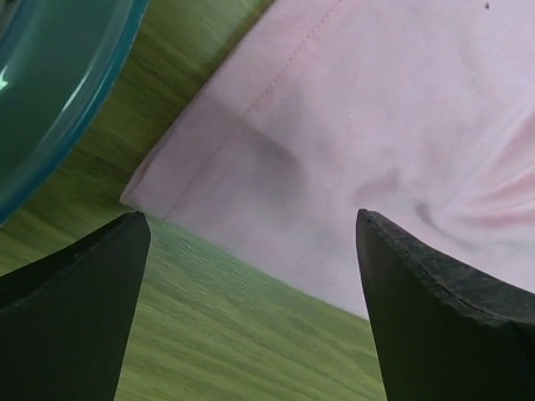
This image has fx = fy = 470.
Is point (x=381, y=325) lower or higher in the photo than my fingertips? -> lower
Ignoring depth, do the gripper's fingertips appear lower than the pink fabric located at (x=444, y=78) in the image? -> yes
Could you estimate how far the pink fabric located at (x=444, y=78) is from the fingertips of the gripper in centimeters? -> 9.2 cm
